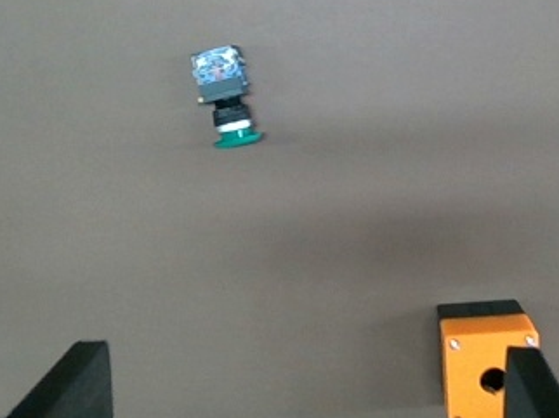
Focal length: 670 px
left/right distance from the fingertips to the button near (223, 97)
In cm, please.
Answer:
left: 9.1 cm
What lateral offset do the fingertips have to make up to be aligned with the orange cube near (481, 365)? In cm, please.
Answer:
right: 11.0 cm
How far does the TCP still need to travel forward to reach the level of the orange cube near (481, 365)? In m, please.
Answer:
0.341 m
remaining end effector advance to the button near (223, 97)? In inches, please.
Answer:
14.4 in
